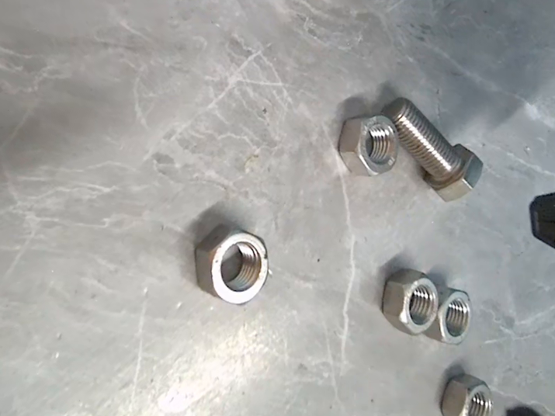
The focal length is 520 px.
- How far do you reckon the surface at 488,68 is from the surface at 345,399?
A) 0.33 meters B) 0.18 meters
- B) 0.18 meters
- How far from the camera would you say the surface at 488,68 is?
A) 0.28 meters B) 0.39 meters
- A) 0.28 meters
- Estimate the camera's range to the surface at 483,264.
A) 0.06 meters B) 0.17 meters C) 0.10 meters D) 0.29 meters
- D) 0.29 meters
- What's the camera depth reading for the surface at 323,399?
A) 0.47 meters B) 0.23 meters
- B) 0.23 meters
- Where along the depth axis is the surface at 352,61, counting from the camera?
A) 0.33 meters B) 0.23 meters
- B) 0.23 meters
